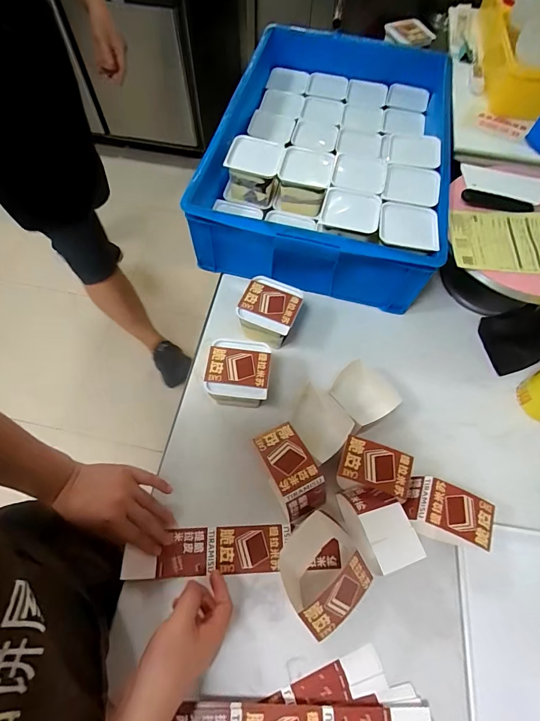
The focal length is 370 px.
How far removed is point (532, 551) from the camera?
52.9 centimetres

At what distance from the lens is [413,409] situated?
63.6 centimetres

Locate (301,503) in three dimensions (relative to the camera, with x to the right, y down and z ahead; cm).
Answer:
(4.3, 19.2, 50.2)

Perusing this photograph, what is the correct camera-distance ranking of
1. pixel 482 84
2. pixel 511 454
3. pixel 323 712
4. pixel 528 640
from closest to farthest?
pixel 323 712, pixel 528 640, pixel 511 454, pixel 482 84

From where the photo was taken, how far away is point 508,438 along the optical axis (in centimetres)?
61.7

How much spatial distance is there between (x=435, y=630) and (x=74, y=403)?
1577 millimetres

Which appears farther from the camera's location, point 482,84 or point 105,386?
point 105,386

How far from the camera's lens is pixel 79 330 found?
1947mm

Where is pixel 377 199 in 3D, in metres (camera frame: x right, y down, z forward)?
(0.180, -0.269, 0.627)

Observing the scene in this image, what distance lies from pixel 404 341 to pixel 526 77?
54.9 cm

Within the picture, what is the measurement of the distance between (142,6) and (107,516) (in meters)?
2.12

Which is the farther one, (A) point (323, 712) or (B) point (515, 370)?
(B) point (515, 370)

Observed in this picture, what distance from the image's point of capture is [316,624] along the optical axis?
1.328 ft

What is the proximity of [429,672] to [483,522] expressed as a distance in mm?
197

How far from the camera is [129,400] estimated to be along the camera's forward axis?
159.0 cm

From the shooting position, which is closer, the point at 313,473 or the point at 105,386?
the point at 313,473

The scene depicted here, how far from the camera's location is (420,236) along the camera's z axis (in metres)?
0.60

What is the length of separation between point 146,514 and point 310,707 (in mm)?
298

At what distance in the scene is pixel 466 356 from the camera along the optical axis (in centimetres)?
67.8

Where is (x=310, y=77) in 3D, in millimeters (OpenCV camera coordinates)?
(99, -701, 927)

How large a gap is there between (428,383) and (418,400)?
0.120 feet

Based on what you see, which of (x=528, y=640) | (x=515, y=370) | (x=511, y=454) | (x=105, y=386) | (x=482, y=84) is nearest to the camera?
(x=528, y=640)

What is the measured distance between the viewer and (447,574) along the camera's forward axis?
1.705ft
